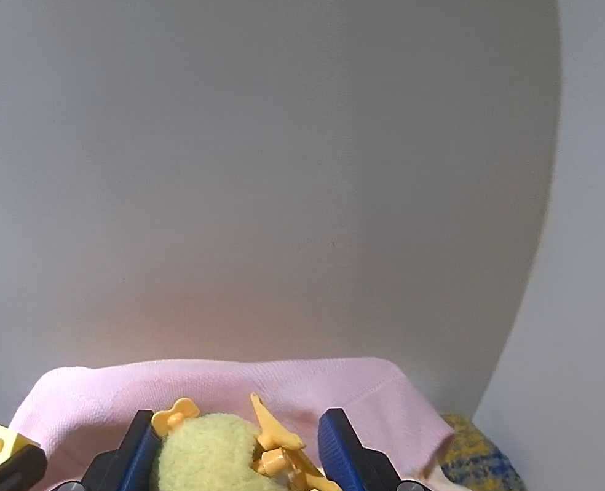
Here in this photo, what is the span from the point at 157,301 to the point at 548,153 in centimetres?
39.2

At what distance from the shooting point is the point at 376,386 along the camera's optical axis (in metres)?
0.246

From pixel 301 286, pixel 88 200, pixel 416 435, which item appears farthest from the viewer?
pixel 301 286

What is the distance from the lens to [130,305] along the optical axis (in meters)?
0.312

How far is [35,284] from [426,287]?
14.59 inches

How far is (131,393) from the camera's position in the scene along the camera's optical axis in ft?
0.804

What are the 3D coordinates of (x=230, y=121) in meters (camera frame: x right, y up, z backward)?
(-0.048, 0.090, -0.257)

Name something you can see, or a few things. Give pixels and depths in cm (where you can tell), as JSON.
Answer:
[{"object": "plain white wall", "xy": [203, 115], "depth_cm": 25.2}, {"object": "pink fabric basket", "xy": [357, 391], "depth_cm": 24.5}, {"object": "orange plastic clip", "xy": [283, 453]}]

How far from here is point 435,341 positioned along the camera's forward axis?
0.386 metres

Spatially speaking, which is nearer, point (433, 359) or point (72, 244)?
point (72, 244)

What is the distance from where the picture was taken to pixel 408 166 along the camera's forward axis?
29.2cm

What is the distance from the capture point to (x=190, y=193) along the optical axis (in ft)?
0.906

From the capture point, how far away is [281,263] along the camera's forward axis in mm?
316

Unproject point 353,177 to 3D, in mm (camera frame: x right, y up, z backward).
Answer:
(41, 54, -291)

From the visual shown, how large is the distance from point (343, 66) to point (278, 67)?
46 millimetres

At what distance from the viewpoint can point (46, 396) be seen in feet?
0.754

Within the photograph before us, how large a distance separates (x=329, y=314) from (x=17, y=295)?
30.5 cm

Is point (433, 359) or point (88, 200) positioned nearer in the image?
point (88, 200)
